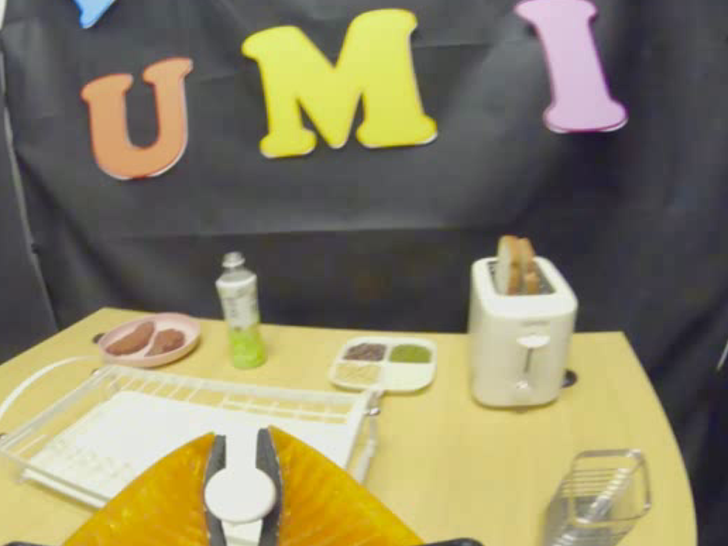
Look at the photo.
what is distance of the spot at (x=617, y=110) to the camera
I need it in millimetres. roughly 725 millimetres
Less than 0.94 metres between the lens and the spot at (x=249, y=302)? yes
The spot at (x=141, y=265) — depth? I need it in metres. roughly 0.992 metres
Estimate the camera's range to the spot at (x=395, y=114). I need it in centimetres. roughly 80.8 centimetres
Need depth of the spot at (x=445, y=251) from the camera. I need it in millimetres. roughly 874 millimetres
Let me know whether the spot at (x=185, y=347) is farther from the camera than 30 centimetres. yes
